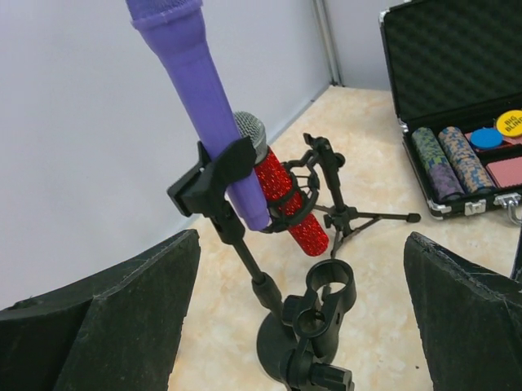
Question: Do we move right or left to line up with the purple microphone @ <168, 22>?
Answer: Left.

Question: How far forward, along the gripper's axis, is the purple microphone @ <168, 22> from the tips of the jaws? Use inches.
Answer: 6 inches.

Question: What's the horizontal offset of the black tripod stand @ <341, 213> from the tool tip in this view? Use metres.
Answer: Right 0.06 metres.

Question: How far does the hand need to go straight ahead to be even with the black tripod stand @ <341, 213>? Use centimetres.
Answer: 23 centimetres.

